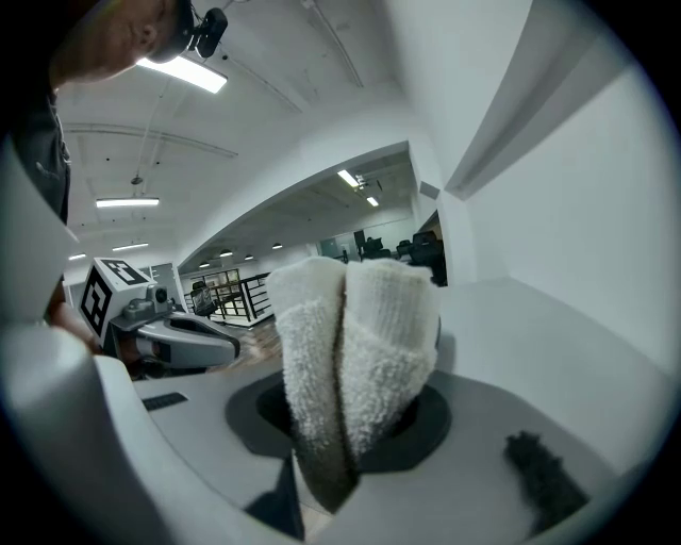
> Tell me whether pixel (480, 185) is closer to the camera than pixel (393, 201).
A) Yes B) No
A)
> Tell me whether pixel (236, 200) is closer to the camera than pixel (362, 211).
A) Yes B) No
A)
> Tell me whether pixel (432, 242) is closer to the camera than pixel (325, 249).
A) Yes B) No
A)
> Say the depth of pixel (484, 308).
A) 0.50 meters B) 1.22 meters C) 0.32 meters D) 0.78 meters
A)
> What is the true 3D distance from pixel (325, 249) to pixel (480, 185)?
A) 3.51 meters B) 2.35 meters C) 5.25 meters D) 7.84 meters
C)
